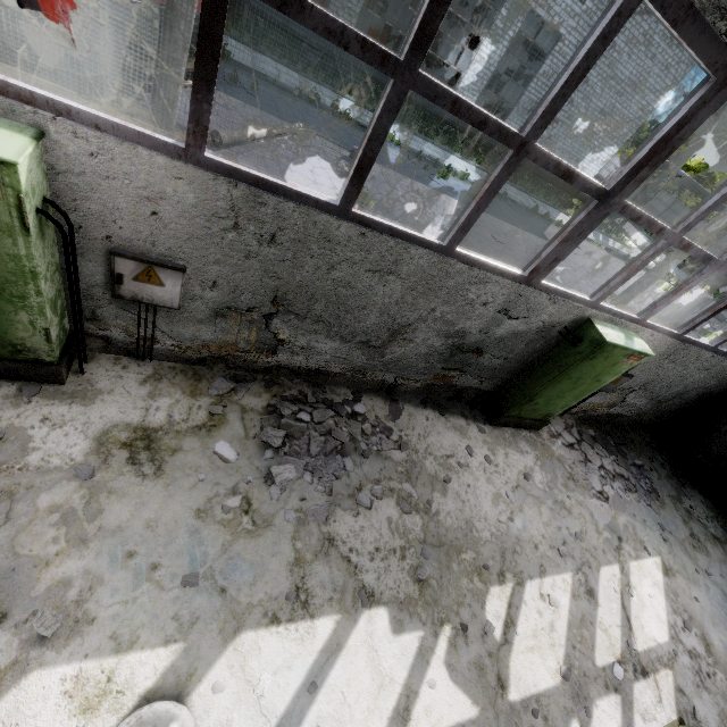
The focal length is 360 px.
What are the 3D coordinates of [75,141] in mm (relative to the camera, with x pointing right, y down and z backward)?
(-2112, -1629, -2666)

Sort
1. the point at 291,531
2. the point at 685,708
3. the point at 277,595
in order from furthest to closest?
the point at 685,708, the point at 291,531, the point at 277,595

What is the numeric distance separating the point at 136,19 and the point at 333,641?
31.5 feet

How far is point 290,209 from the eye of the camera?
336 cm

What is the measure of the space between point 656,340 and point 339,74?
20.0 meters

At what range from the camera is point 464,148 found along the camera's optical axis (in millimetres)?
21828

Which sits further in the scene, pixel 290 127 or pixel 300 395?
pixel 290 127

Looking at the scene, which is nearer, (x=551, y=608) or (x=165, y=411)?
(x=165, y=411)

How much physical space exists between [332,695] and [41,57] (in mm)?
10317

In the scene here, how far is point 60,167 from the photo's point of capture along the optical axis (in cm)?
278

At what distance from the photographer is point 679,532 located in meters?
7.53

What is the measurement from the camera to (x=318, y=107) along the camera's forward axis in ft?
47.5

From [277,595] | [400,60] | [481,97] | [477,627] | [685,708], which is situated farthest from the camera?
[481,97]

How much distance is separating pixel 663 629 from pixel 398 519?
15.9 feet

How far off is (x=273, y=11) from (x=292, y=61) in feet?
8.03

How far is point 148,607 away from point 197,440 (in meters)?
1.63

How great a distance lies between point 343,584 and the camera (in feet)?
13.1

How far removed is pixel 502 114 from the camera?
27.1 m

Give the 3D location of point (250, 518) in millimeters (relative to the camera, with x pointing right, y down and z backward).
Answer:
(-1237, 1697, -3979)

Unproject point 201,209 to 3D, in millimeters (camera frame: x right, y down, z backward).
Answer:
(-1432, -1362, -3217)

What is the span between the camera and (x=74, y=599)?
2996 millimetres

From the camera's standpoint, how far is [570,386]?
622cm

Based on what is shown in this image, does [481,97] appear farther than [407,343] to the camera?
Yes
